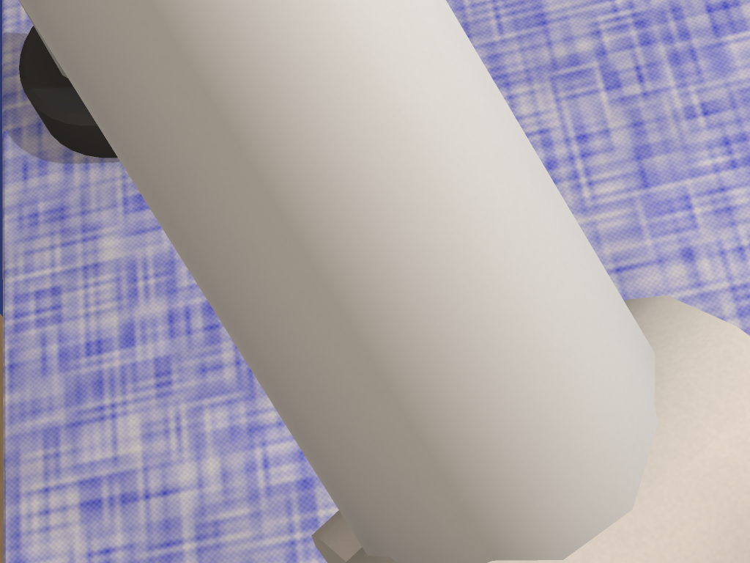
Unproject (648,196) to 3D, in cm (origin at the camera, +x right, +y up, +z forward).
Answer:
(12.5, 3.9, 72.9)

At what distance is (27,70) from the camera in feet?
2.62

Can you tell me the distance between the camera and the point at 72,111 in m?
0.78

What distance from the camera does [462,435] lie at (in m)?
0.22

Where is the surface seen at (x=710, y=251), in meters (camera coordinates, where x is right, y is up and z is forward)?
(0.149, 0.013, 0.708)

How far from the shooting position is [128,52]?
0.22 metres

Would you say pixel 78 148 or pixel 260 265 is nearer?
pixel 260 265

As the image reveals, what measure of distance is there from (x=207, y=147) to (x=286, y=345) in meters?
0.03

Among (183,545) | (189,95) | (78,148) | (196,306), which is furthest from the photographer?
(78,148)

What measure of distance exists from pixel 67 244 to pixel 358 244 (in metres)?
0.58

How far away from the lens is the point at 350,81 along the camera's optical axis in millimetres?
217

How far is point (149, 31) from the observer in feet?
0.71

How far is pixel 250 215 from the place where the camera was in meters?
0.22

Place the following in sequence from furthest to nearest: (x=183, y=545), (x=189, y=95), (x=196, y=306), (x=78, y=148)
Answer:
(x=78, y=148), (x=196, y=306), (x=183, y=545), (x=189, y=95)

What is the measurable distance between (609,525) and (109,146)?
598 millimetres

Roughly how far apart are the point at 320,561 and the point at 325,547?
14.5 cm

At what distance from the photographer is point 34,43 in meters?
0.81

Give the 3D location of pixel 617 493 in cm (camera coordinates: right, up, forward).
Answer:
(3.4, -3.0, 22.5)

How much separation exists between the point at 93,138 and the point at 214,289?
1.863 ft

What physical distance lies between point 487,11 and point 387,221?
60.3 cm

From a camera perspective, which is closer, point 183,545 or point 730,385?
point 730,385

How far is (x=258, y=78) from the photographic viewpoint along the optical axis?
21.5 centimetres
